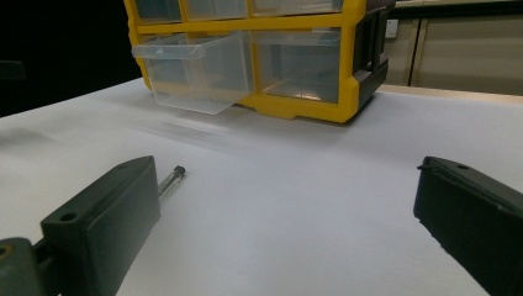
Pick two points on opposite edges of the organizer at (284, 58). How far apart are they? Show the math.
True span ≈ 41.8 cm
Edge pixels: (137, 61), (387, 61)
Span in pixels = 387 - 137 = 250 px
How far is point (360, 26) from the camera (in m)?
0.280
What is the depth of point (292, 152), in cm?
27.4
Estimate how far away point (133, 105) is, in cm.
45.9
